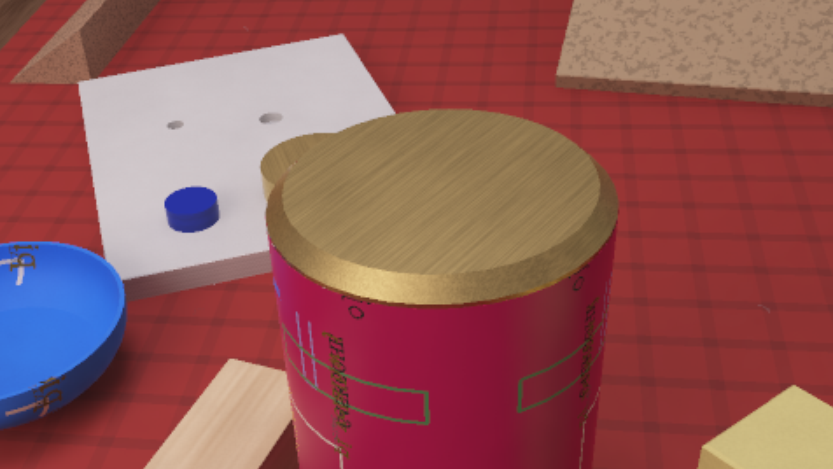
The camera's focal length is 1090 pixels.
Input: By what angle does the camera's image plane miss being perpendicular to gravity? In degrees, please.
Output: 56
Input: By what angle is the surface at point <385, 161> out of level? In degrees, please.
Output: 0
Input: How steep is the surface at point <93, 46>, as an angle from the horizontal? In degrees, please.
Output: 90
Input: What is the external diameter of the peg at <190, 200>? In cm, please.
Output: 2
